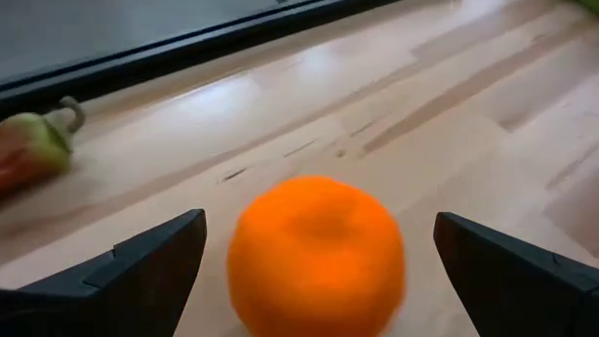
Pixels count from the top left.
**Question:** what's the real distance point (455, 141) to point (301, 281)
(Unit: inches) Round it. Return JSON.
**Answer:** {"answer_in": 7}

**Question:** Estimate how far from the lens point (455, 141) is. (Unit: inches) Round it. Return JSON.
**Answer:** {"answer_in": 9}

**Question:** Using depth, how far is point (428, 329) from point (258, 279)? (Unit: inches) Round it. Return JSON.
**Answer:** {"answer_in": 4}

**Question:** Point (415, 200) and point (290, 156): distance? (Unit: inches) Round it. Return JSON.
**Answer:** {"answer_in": 3}

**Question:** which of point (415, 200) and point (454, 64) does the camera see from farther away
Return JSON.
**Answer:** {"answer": "point (454, 64)"}

